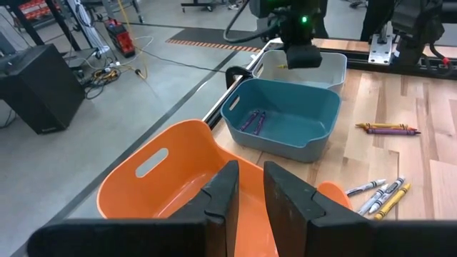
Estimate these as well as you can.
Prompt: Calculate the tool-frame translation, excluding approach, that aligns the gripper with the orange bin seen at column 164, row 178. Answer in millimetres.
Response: 119 millimetres to the left, 148 millimetres down

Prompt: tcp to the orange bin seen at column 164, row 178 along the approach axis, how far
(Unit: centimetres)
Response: About 23 centimetres

